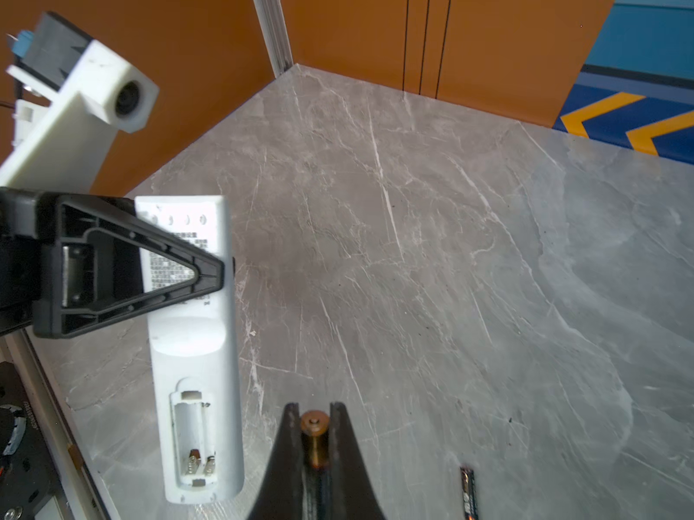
**Question:** Depth-wise, which is further back, point <412, 304> or the battery near <315, 432>?
1) point <412, 304>
2) the battery near <315, 432>
**Answer:** 1)

**Question:** What is the distance between the camera and the remote control near <195, 360>?
1) 26 cm
2) 16 cm
**Answer:** 2)

**Question:** Distance to point <268, 260> exceeds distance to point <278, 464> by how much?
1) 34 cm
2) 70 cm
**Answer:** 1)

**Question:** How far does the camera sit from point <167, 228>?
1) 15 cm
2) 11 cm
**Answer:** 1)

**Question:** Tell me by how much point <234, 68> is farther from the camera than point <229, 297>.
1) 74 cm
2) 48 cm
**Answer:** 2)

**Question:** Distance of point <534, 422> from the lens?
1) 28 cm
2) 13 cm
**Answer:** 1)

**Question:** how far point <167, 228> from the remote control near <195, 360>
1) 7 cm
2) 5 cm
**Answer:** 1)

